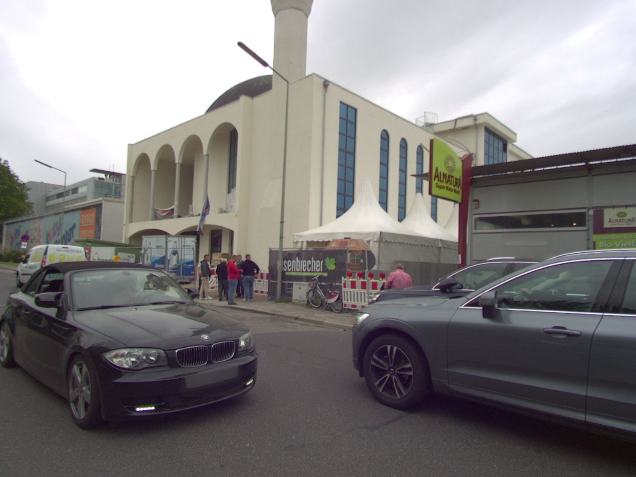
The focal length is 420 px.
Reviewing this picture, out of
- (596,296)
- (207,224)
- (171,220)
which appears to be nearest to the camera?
(596,296)

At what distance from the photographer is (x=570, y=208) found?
557 inches

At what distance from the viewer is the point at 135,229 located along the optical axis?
3675 centimetres

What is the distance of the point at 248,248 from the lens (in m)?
26.3

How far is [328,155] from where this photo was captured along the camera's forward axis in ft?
79.3

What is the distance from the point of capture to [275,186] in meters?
24.3

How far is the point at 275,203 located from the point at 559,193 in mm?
14188

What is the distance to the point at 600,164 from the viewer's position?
44.0ft

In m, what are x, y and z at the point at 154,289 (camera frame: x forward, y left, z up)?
(5.69, 2.28, -0.70)

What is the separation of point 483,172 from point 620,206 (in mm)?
4225

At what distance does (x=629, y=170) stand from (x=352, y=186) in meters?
14.7

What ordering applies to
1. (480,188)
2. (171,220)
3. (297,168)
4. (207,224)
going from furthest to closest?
(171,220) → (207,224) → (297,168) → (480,188)

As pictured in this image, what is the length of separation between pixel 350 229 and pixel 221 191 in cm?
1571

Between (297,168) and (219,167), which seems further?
(219,167)

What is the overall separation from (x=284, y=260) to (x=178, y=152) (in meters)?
20.7

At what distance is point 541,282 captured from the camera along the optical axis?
3.71 m

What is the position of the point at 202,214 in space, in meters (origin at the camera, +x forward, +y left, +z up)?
(29.35, 8.24, 1.64)

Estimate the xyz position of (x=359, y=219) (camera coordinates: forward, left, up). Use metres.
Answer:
(19.33, -1.86, 0.87)

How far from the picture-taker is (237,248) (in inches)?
1022

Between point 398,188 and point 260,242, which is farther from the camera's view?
point 398,188

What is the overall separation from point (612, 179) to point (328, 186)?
13697mm

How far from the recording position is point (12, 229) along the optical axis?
71038mm
